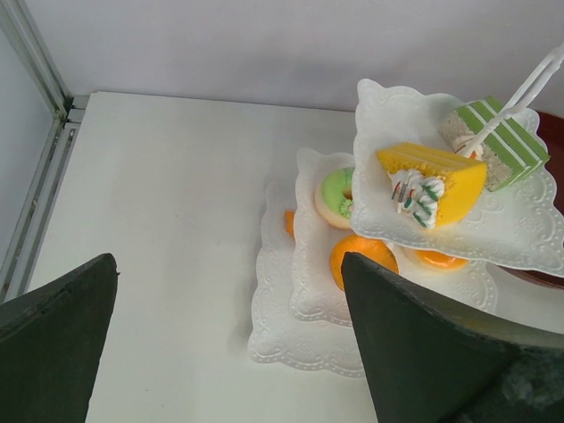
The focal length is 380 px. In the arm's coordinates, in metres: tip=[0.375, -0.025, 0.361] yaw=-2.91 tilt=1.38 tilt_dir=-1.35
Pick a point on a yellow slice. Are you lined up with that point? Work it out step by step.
Yellow slice: pixel (461, 171)
Going straight down, the gripper lands at: (225, 369)
Offset right in the image ≈ 0.141 m
Offset up in the image ≈ 0.078 m
Image right, in the arm's axes = (cos(yaw), sin(yaw)) = (cos(-2.91), sin(-2.91)) = (-0.973, -0.230)
Image up, in the arm's axes = (-sin(yaw), cos(yaw)) = (0.230, -0.973)
Move = offset right × image right + offset up × image up = 0.141 × (-0.973, -0.230) + 0.078 × (0.230, -0.973) = (-0.119, -0.108) m
New position = tip + move = (0.375, -0.025) + (-0.119, -0.108) = (0.256, -0.133) m
Length of the move = √((-0.119)² + (-0.108)²) = 0.161 m
Lined up (within 0.02 m)? 0.161 ≥ 0.02, so no
